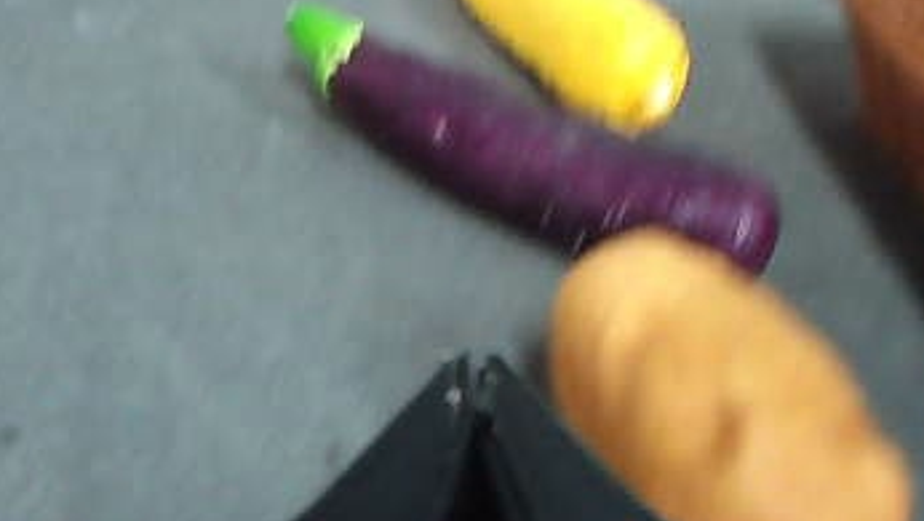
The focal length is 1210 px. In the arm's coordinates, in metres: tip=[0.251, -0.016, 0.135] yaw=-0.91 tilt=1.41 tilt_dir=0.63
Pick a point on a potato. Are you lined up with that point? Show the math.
Potato: pixel (735, 420)
Where the gripper would land if lowered vertically: below the image
Offset right in the image ≈ 0.065 m
Offset up in the image ≈ 0.081 m
Image right, in the arm's axes = (cos(yaw), sin(yaw)) = (cos(-0.91), sin(-0.91)) = (0.614, -0.790)
Image up, in the arm's axes = (-sin(yaw), cos(yaw)) = (0.790, 0.614)
Move = offset right × image right + offset up × image up = 0.065 × (0.614, -0.790) + 0.081 × (0.790, 0.614) = (0.104, -0.002) m
Goal = tip + move = (0.251, -0.016) + (0.104, -0.002) = (0.355, -0.018) m
Distance to move = √(0.104² + (-0.002)²) = 0.104 m
Lined up (within 0.02 m)? 0.104 ≥ 0.02, so no
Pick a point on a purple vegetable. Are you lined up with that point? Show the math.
Purple vegetable: pixel (535, 148)
Where the gripper would land if lowered vertically: below the image
Offset right in the image ≈ 0.034 m
Offset up in the image ≈ 0.210 m
Image right, in the arm's axes = (cos(yaw), sin(yaw)) = (cos(-0.91), sin(-0.91)) = (0.614, -0.790)
Image up, in the arm's axes = (-sin(yaw), cos(yaw)) = (0.790, 0.614)
Move = offset right × image right + offset up × image up = 0.034 × (0.614, -0.790) + 0.210 × (0.790, 0.614) = (0.187, 0.102) m
Goal = tip + move = (0.251, -0.016) + (0.187, 0.102) = (0.438, 0.086) m
Distance to move = √(0.187² + 0.102²) = 0.213 m
Lined up (within 0.02 m)? 0.213 ≥ 0.02, so no
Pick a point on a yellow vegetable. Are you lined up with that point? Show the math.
Yellow vegetable: pixel (567, 20)
Where the gripper would land if lowered vertically: below the image
Offset right in the image ≈ 0.048 m
Offset up in the image ≈ 0.297 m
Image right, in the arm's axes = (cos(yaw), sin(yaw)) = (cos(-0.91), sin(-0.91)) = (0.614, -0.790)
Image up, in the arm's axes = (-sin(yaw), cos(yaw)) = (0.790, 0.614)
Move = offset right × image right + offset up × image up = 0.048 × (0.614, -0.790) + 0.297 × (0.790, 0.614) = (0.264, 0.144) m
Goal = tip + move = (0.251, -0.016) + (0.264, 0.144) = (0.515, 0.128) m
Distance to move = √(0.264² + 0.144²) = 0.301 m
Lined up (within 0.02 m)? 0.301 ≥ 0.02, so no
